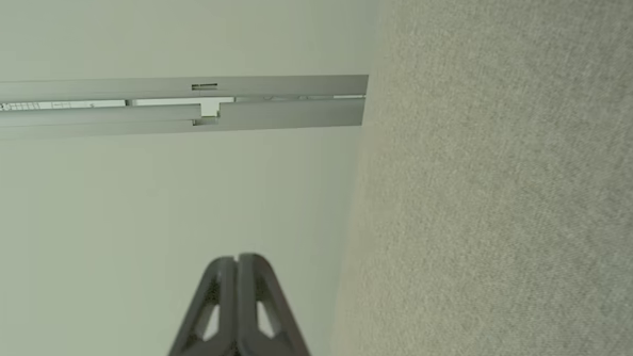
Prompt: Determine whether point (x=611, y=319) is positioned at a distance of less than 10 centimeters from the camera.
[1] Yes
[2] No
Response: 2

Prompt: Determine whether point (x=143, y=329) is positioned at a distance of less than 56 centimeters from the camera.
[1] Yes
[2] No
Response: 2

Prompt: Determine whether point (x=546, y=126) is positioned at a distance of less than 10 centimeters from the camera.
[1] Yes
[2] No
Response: 2

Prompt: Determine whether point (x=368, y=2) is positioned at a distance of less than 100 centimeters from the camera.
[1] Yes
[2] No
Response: 1

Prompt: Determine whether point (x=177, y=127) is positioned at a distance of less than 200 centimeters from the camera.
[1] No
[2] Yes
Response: 2

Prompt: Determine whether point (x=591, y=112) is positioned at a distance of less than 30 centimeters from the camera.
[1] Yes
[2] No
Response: 1

